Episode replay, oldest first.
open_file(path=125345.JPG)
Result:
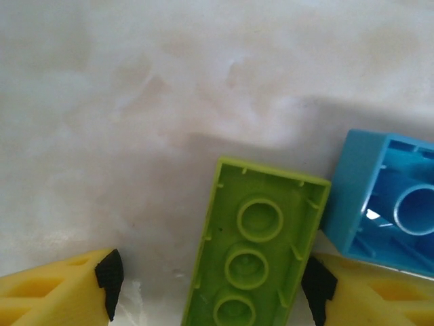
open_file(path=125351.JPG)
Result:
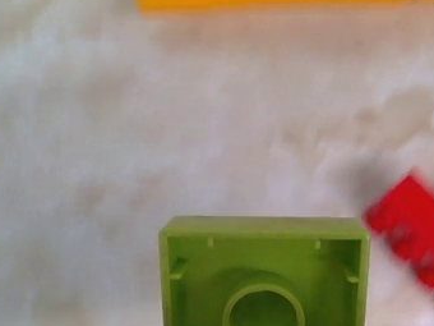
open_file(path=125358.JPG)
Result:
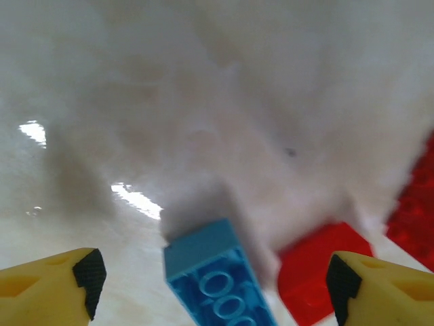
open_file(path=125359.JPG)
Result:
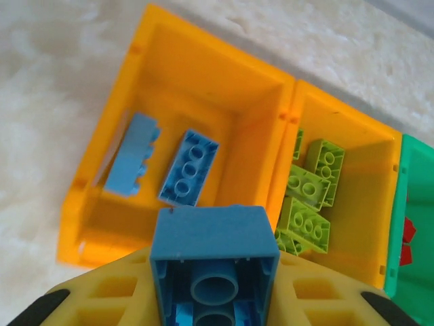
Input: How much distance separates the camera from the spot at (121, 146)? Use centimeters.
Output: 20.0 centimeters
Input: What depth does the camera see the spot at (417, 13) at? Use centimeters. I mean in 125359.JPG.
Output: 38.8 centimeters
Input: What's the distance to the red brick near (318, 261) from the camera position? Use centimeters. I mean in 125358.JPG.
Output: 12.4 centimeters
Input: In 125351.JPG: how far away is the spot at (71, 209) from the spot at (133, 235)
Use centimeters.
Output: 3.1 centimeters
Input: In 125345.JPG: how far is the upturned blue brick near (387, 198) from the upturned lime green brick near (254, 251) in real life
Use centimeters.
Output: 3.8 centimeters
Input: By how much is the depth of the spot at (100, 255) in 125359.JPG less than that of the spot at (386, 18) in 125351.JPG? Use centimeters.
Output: 6.7 centimeters
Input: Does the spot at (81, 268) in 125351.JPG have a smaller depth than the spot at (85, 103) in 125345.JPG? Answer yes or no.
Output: No
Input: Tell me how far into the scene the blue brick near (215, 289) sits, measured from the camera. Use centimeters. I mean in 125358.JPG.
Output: 11.2 centimeters
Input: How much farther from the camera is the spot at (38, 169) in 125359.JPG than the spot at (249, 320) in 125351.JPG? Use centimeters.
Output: 12.9 centimeters
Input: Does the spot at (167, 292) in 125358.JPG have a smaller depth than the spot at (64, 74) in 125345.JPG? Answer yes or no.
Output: No
